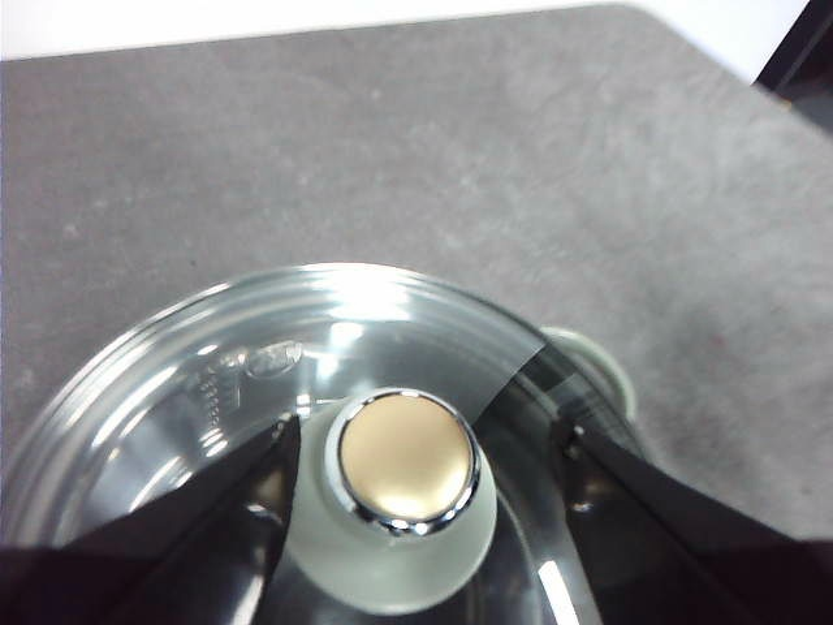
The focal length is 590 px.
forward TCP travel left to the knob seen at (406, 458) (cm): 2.7
